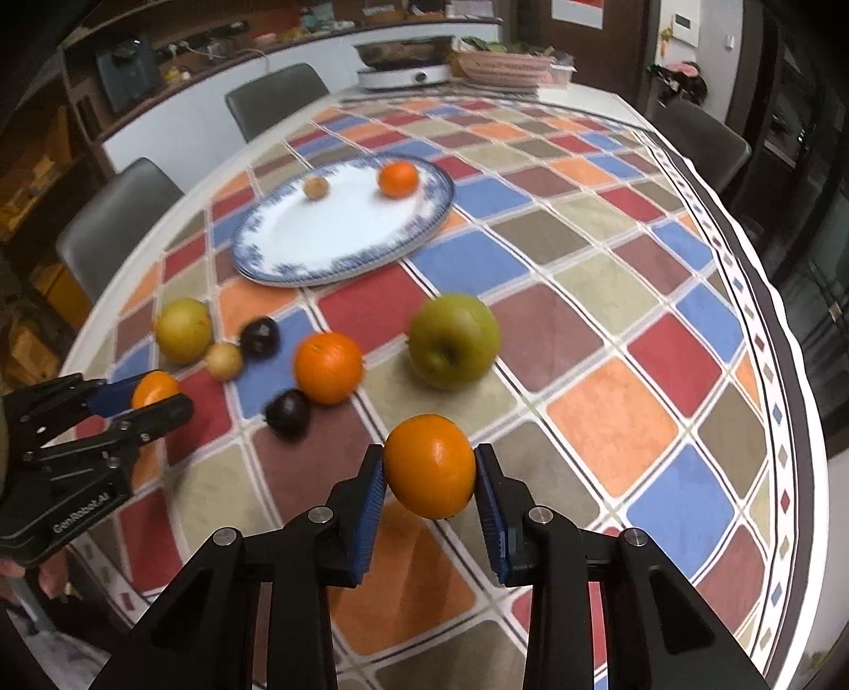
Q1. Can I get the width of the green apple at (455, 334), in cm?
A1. 5 cm

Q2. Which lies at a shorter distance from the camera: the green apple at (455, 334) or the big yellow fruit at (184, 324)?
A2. The green apple

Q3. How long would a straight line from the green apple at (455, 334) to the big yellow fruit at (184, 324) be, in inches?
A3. 7 in

